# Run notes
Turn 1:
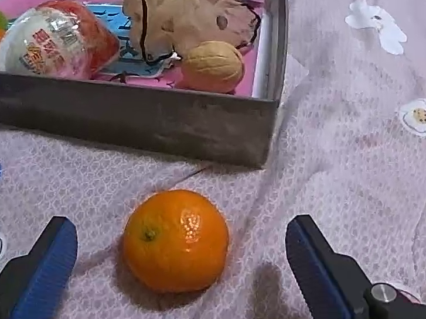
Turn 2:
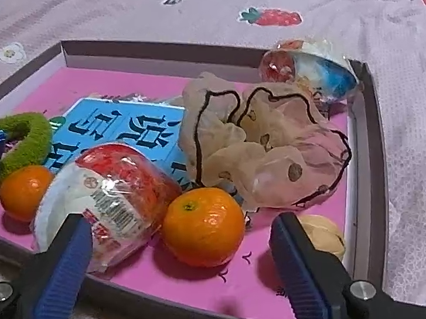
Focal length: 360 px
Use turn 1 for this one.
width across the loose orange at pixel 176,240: 1.5 in
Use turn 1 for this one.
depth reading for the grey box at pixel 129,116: 6.6 in
